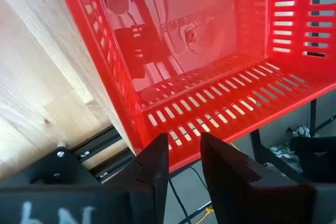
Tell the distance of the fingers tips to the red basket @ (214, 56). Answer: 206 mm
